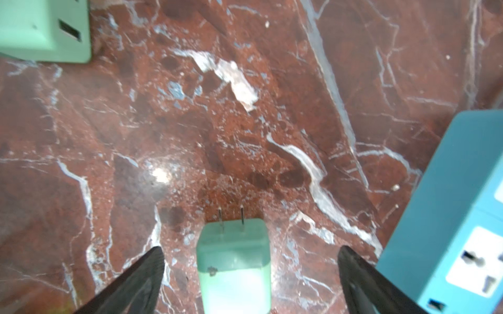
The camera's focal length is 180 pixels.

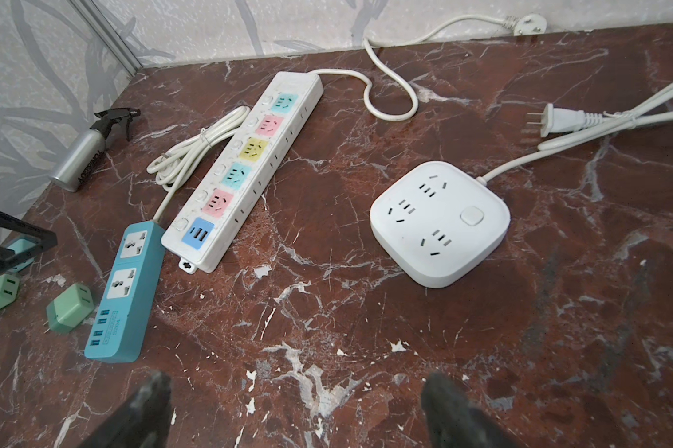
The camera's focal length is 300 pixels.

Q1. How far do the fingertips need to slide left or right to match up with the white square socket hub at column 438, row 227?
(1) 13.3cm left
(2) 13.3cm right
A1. 2

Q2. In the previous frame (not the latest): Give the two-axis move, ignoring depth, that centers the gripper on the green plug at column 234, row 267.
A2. 0.8cm left / 1.0cm down.

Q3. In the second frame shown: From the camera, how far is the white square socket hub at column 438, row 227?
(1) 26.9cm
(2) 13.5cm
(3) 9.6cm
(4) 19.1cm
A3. 1

